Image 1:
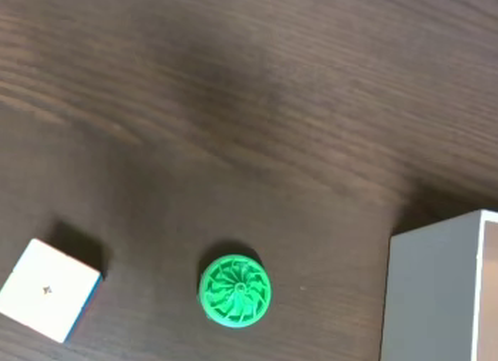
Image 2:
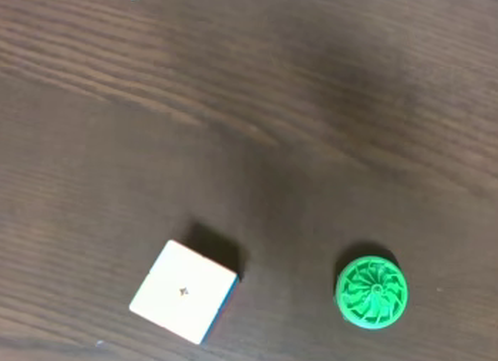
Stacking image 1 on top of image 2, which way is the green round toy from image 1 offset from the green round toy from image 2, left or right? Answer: Left.
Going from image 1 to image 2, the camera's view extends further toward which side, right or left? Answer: Left.
